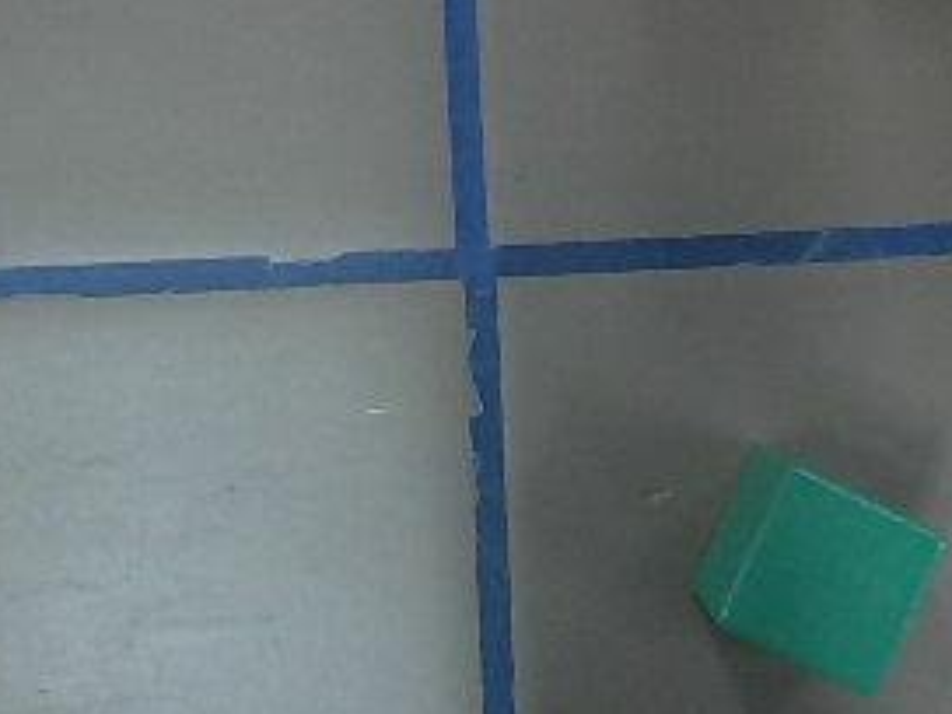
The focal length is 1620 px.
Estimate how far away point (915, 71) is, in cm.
49.5
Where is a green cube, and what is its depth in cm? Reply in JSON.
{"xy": [820, 579], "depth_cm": 44.4}
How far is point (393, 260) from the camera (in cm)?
49.3
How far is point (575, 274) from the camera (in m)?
0.493
